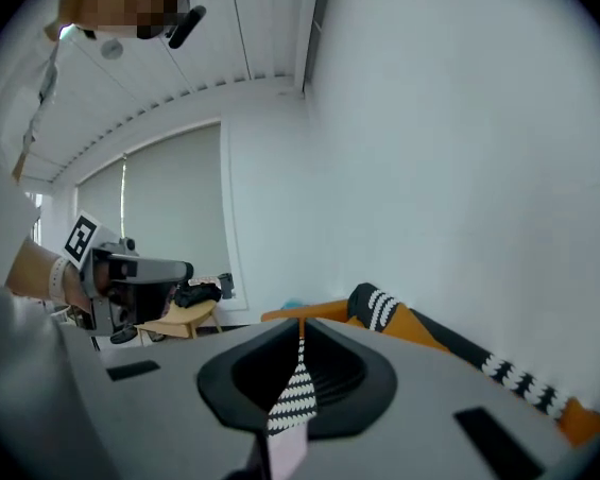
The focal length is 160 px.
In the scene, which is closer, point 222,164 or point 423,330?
point 423,330

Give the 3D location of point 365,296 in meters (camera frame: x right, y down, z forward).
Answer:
(0.363, 0.314, 0.819)

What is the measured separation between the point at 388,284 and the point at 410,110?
72.2 centimetres

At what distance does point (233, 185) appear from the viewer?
1.491m

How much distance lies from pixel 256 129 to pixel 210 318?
2.165 m

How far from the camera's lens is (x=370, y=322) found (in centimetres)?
71.3

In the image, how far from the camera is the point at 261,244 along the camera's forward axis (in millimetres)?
1548

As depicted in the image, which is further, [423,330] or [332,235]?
[332,235]

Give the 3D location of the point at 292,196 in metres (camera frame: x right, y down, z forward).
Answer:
(-0.072, -0.419, 1.523)

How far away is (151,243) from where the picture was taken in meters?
1.590

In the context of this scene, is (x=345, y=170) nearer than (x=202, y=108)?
Yes

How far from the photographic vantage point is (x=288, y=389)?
0.511 metres

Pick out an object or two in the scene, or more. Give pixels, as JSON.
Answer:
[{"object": "cloth", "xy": [285, 450]}]

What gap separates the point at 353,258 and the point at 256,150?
138.4 cm

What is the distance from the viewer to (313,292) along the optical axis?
160.1 centimetres

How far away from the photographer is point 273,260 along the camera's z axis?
1.565m

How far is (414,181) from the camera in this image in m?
0.467

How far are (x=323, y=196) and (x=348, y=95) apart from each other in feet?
2.896
